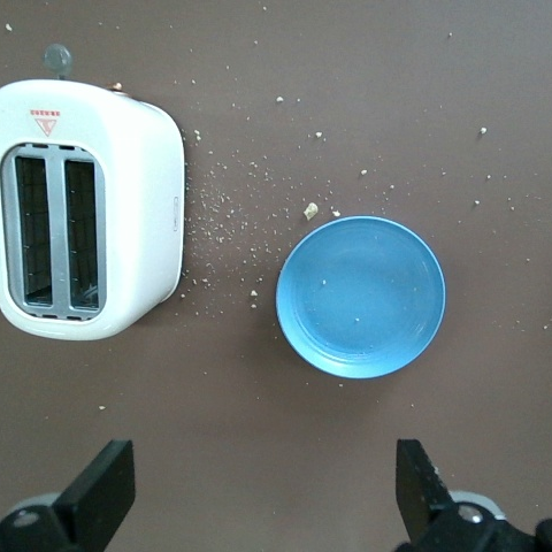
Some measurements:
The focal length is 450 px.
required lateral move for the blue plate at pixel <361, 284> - right
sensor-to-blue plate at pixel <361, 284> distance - 53.7 cm
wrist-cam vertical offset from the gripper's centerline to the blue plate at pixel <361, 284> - 2.5 cm up
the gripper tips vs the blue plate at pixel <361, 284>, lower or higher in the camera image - lower
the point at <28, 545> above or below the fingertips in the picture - below
